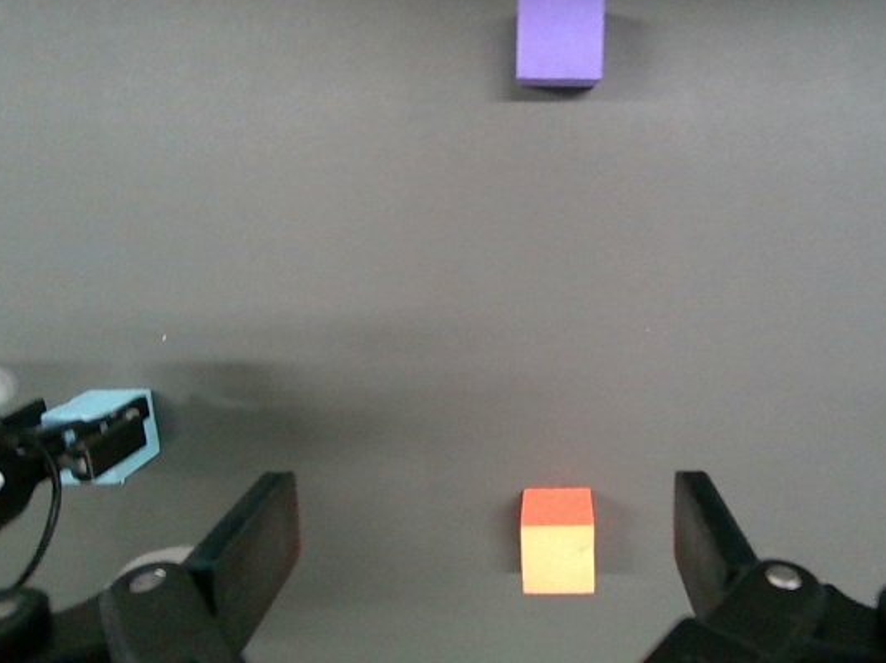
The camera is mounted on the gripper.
If this picture were rotated 90 degrees counterclockwise, which of the orange block seen at (556, 529) or the purple block seen at (561, 24) would be further left?
1. the purple block
2. the orange block
-> 1
In the camera's view, should the gripper head right or left to get from the small soft-edged blue block seen at (92, 405) to the orange block seen at (556, 529)?
1. right
2. left
-> 1
With y measured upward from the image's bottom edge, which of the purple block seen at (561, 24) or the orange block seen at (556, 529) comes first when sorting by y ascending?
1. the orange block
2. the purple block
-> 1
Which side should I shove the small soft-edged blue block seen at (92, 405) from, left or right, so it slides out of the frame across the closer side edge?
1. left
2. right
-> 2
